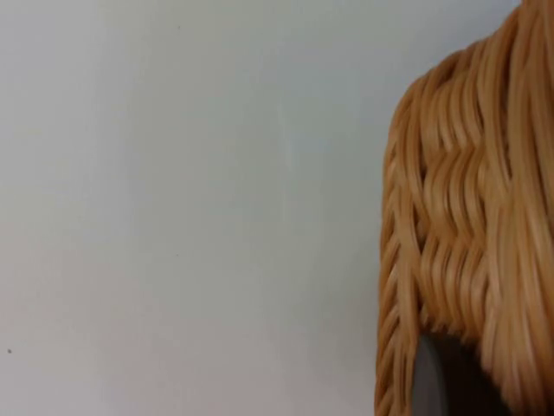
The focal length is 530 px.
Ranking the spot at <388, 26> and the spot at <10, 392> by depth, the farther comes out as the spot at <388, 26>.
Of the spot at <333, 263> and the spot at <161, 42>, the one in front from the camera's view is the spot at <161, 42>.
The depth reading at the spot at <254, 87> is 18.2 cm.
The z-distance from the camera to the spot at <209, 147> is 17.8 cm.
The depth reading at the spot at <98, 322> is 16.9 cm.
